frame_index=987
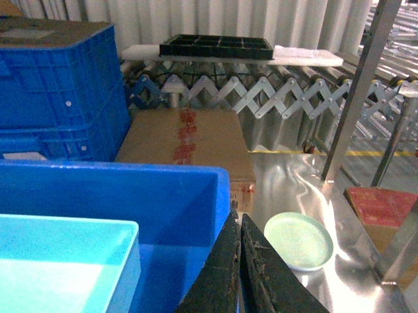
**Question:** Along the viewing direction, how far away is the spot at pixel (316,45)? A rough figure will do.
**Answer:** 141 centimeters

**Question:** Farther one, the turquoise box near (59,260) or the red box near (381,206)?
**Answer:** the red box

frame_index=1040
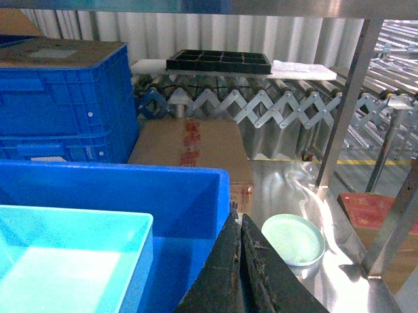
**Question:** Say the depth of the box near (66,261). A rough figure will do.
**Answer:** 49 centimeters

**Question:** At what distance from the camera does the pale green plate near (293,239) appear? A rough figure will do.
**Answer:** 78 centimeters

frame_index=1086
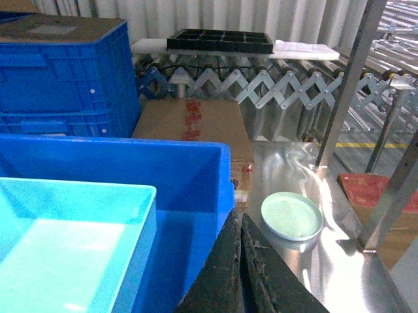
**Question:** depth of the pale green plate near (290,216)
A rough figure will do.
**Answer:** 80 centimeters

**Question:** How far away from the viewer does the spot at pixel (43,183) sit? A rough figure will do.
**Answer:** 48 centimeters

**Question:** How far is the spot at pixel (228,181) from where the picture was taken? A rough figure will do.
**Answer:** 40 centimeters

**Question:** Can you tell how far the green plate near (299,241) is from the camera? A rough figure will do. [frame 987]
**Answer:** 72 centimeters

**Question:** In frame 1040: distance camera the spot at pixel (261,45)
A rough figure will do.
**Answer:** 149 centimeters

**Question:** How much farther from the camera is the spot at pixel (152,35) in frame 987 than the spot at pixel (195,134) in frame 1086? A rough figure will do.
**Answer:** 57 centimeters

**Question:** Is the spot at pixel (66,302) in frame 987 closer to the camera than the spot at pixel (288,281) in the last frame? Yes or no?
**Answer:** no

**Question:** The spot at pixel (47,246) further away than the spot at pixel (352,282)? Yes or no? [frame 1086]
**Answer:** no

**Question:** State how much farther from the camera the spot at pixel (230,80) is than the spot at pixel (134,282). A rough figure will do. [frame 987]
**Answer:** 59 centimeters

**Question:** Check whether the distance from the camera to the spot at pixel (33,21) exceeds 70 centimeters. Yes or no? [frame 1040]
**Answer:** yes

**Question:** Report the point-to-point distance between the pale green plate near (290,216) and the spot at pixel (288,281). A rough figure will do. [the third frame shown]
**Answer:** 78 centimeters

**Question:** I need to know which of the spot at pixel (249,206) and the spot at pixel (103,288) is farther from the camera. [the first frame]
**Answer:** the spot at pixel (249,206)

